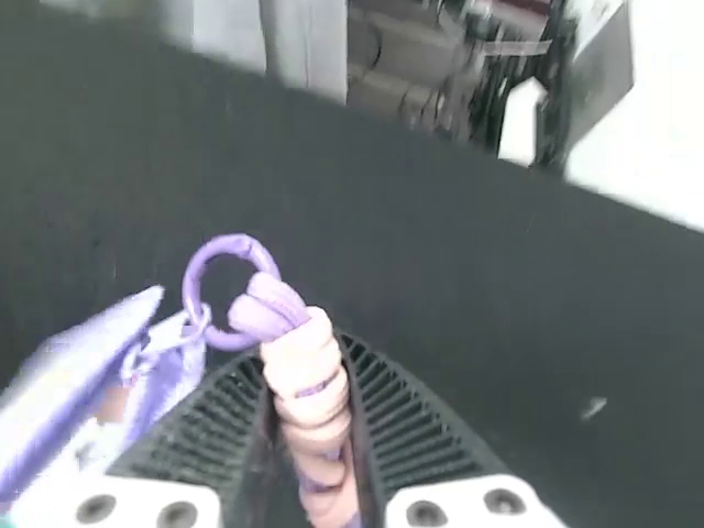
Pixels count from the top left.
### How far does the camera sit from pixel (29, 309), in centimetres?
28.5

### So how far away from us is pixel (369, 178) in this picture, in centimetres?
34.9

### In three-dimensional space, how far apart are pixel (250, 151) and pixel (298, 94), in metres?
0.060

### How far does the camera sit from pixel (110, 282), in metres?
0.297

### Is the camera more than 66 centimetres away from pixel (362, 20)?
yes

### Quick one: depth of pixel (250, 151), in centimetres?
34.3

